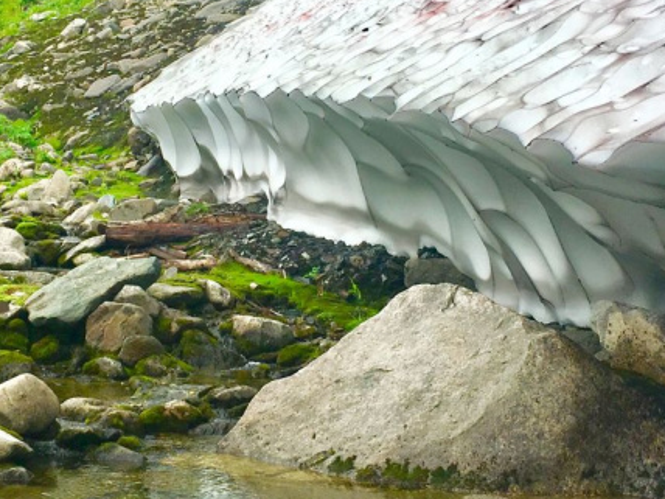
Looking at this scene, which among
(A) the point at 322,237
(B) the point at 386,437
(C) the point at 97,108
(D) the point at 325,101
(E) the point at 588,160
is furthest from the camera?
(C) the point at 97,108

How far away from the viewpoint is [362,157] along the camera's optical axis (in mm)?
8147

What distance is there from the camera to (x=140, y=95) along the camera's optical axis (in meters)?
13.4

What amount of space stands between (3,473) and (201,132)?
6.59 meters

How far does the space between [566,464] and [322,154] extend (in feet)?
13.3

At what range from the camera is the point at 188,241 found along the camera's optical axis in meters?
10.1

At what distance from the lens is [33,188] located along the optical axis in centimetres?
1166

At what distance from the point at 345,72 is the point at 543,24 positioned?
1.67 m

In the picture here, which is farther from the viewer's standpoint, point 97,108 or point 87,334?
point 97,108

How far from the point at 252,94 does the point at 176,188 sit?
3443mm

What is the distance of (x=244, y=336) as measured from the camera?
25.6ft

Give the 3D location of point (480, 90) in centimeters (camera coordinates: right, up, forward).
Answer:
(79, 85, 592)

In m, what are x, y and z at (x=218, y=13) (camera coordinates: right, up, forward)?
(-1.80, 3.72, 17.15)

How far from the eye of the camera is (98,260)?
27.1 feet

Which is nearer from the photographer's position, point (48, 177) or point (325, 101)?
point (325, 101)

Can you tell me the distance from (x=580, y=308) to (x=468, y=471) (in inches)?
54.5

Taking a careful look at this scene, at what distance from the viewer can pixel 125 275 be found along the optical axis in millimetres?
8030

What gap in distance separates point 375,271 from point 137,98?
5.67 m

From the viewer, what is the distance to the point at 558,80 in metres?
5.61

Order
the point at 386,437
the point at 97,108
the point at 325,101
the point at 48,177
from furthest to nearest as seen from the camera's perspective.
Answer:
the point at 97,108
the point at 48,177
the point at 325,101
the point at 386,437

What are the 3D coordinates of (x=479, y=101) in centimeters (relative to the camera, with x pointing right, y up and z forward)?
(77, 78, 579)

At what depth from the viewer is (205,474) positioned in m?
5.70
